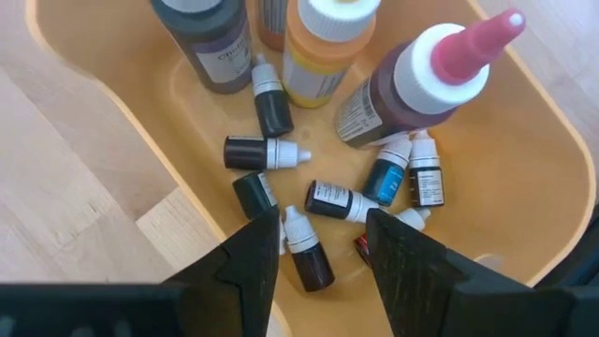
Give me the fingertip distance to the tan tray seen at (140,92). About 126 mm.
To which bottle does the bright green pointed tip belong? The pointed tip is pink, on a large dark bottle with a white collar.
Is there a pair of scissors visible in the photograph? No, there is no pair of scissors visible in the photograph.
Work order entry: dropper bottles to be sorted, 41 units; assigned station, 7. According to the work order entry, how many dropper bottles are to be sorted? The work order entry states that 41 units are to be sorted.
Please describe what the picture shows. The picture shows an orange-tan container holding several small dark bottles with light caps and some larger bottles, with dark gripper fingers at the lower edge.
